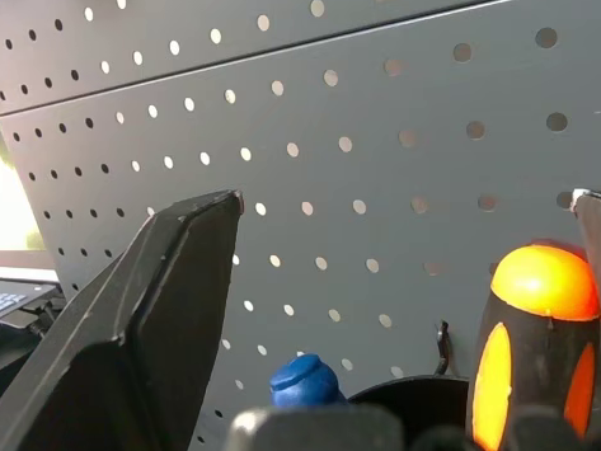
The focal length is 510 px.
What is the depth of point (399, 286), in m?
0.190
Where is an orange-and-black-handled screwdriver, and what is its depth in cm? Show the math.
Position in the image: (539, 336)
Endpoints: (478, 345), (594, 357)
Size in the image = √((594 - 478)² + (357 - 345)²) = 117 px
Physical size ≈ 3.0 cm
Distance from the camera = focal length × physical size / size in the image = 510 × 3.0 / 117 = 13.1 cm
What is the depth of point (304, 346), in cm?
22.7
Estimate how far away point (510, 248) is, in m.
0.162
